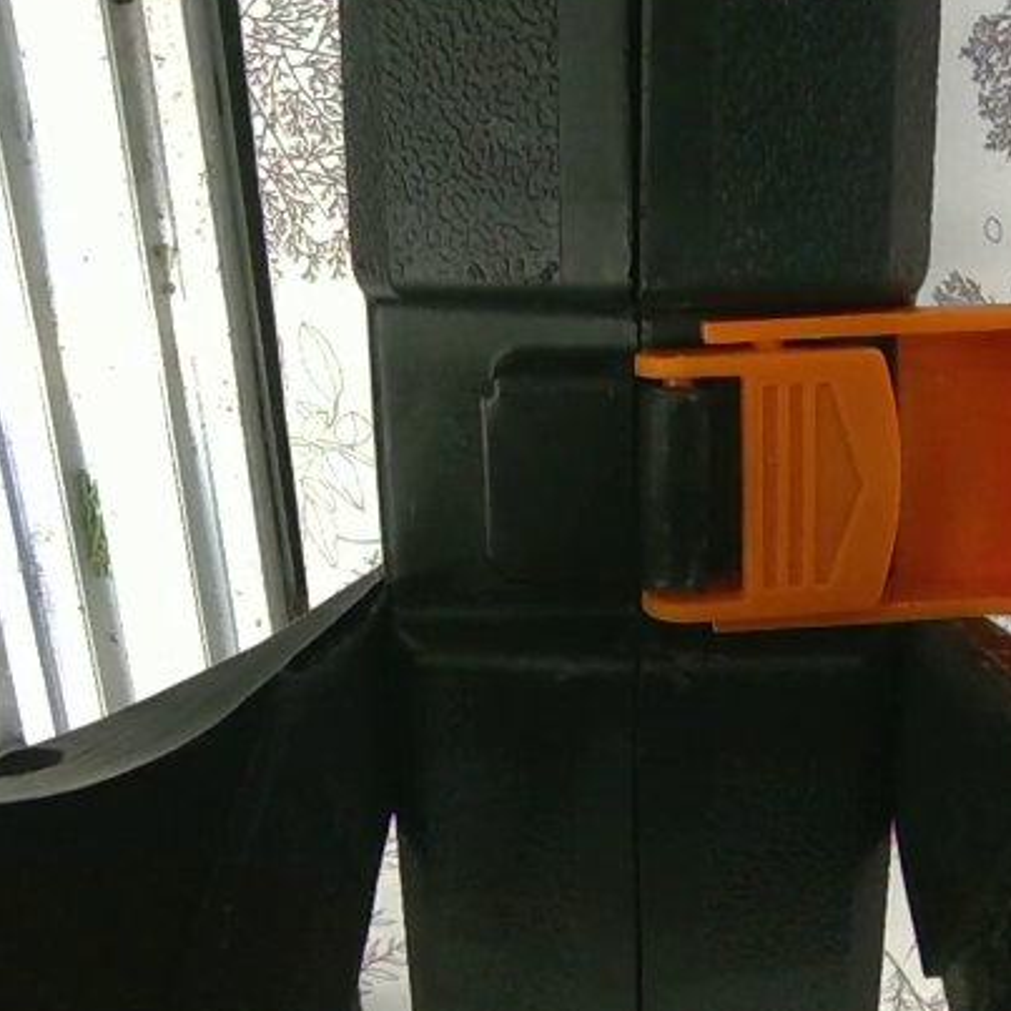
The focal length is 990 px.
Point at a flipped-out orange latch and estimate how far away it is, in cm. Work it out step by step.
Location: (931, 452)
Opposite edges: (883, 315), (896, 621)
Apparent size = √((896 - 883)² + (621 - 315)²) = 306 px
Physical size ≈ 3.5 cm
Distance from the camera = focal length · physical size / apparent size = 990 · 3.5 / 306 = 11.3 cm
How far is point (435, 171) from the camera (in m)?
0.11
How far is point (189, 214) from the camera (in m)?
0.24
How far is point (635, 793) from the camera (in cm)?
11.6
